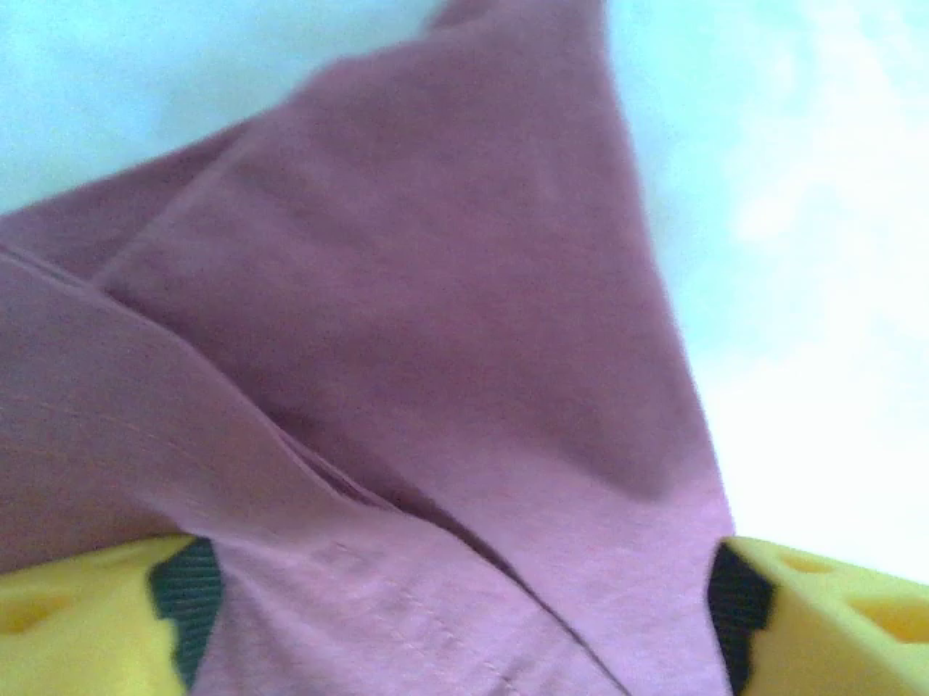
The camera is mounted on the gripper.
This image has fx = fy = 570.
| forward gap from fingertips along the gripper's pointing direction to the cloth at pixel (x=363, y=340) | 2.0 centimetres |
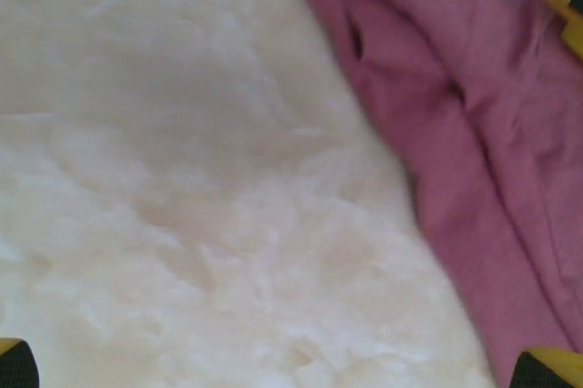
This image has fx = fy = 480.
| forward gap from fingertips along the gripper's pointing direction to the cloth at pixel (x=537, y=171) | 15.7 centimetres |
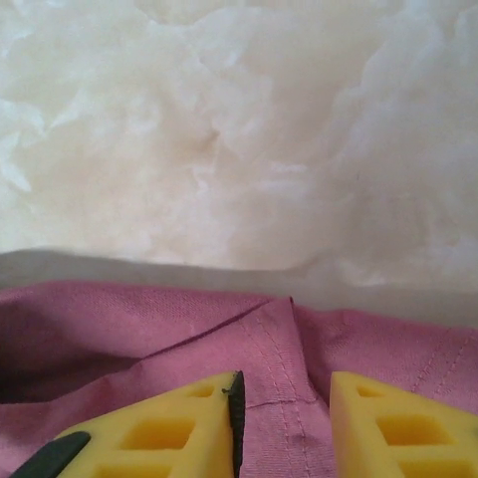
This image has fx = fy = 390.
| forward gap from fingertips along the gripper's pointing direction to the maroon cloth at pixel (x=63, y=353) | 4.5 centimetres |
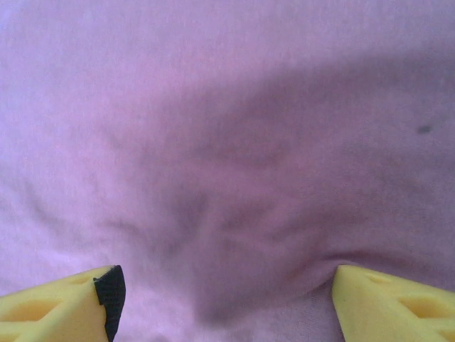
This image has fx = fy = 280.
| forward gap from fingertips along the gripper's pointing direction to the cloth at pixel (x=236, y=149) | 3.4 centimetres |
